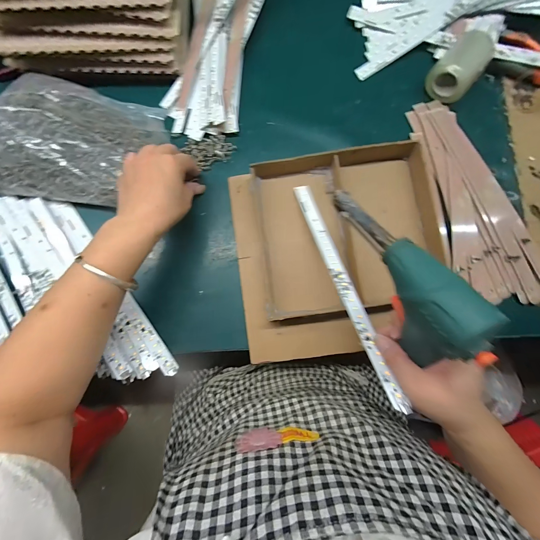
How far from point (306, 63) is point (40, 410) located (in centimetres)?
52.3

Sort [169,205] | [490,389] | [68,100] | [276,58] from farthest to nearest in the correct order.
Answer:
[490,389] > [276,58] > [68,100] > [169,205]

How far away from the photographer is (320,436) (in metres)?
0.243

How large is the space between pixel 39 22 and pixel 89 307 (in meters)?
0.382

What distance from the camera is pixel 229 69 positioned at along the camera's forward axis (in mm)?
395

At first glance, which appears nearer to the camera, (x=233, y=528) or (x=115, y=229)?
(x=233, y=528)

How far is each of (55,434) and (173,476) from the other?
4.51 inches

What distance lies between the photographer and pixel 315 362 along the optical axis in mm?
433

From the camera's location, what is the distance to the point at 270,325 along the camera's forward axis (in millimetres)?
355

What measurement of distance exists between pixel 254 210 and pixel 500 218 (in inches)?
12.53

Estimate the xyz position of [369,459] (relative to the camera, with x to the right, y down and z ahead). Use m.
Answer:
(0.081, 0.154, 0.221)

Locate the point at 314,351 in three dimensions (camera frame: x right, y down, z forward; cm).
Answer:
(5.6, 10.2, 34.2)

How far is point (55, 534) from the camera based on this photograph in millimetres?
172

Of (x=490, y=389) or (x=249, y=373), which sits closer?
(x=249, y=373)

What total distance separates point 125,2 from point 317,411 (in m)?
0.532

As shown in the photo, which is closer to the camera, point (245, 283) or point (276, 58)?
point (245, 283)

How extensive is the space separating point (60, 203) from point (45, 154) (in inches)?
2.91

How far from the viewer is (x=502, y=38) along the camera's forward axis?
381 millimetres

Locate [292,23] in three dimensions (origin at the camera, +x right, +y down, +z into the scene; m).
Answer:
(0.033, -0.365, 0.404)

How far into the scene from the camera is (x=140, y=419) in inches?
39.54

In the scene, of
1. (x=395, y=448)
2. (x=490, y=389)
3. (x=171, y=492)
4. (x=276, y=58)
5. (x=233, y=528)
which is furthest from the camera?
(x=490, y=389)

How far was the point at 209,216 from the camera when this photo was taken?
0.383 meters

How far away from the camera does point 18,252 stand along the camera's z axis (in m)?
0.381
